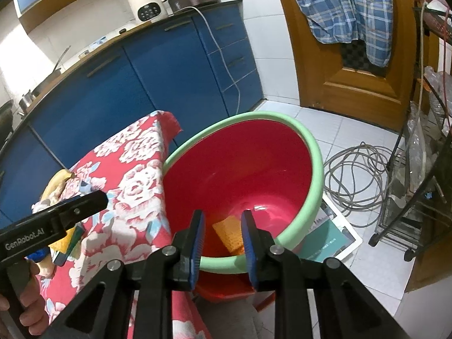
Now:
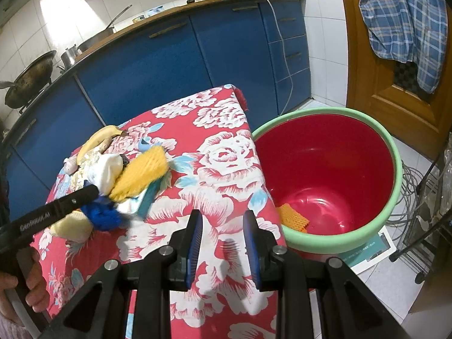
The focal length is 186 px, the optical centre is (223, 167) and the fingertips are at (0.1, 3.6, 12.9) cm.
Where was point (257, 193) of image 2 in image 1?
[152, 222]
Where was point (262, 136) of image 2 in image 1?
[178, 160]
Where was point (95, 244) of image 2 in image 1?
[57, 277]
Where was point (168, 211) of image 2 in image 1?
[96, 244]
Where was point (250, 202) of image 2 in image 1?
[147, 231]
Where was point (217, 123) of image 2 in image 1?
[136, 156]
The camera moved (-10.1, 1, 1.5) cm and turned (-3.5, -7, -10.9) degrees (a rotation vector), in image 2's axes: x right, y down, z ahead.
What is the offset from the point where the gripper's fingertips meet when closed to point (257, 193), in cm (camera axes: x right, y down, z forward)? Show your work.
In image 1: (152, 222)
Lens distortion: too large to triangulate
Estimated depth ≈ 19.3 cm
Right of the camera = (x - centre x) × depth / focal length = (257 - 223) × 19.3 / 186 = 3.5 cm
Down from the camera = (y - centre y) × depth / focal length = (193 - 167) × 19.3 / 186 = 2.7 cm
Offset = (right, down, depth) - fingertips = (3.5, 2.7, 19.3) - (0.1, 3.6, 12.9) = (3.4, -0.9, 6.4) cm
Between the fingers? no
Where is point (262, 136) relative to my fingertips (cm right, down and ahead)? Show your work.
In image 1: (178, 160)
Lens distortion: small
Corrected for the turn = (178, 160) rotated by (3.5, 7, 10.9) degrees = (204, 143)
Shift in x = 204 - 262 = -58 px
Pixels from centre = 204 - 223 = -19 px
Depth = (focal length × move right - pixels from centre × move ahead) / shift = (186 × (-10.1) - (-19) × 1.5) / (-58) = (-1878.6 - (-28.5)) / (-58) = -1850.1 / (-58) = 31.9 cm
Right of the camera ≈ 6.8 cm
Down from the camera ≈ -5.5 cm
Offset = (right, down, depth) - fingertips = (6.8, -5.5, 31.9) - (0.1, 3.6, 12.9) = (6.7, -9.1, 19.0) cm
Between the fingers? no
